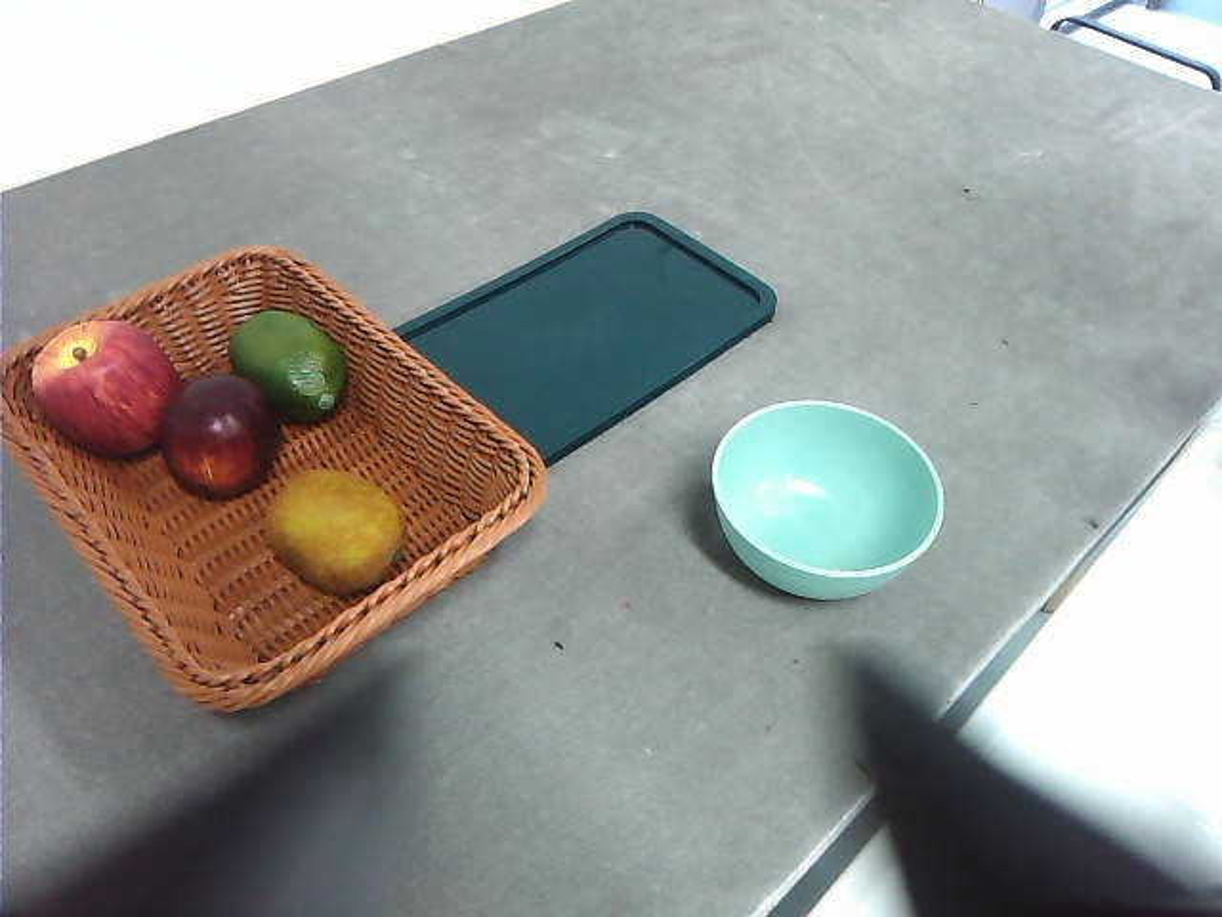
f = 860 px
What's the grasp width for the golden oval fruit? 0.067 meters
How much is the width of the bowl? 0.121 meters
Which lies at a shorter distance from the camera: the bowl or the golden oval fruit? the golden oval fruit
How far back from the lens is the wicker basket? 0.406 meters
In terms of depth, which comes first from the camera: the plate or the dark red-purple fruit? the dark red-purple fruit
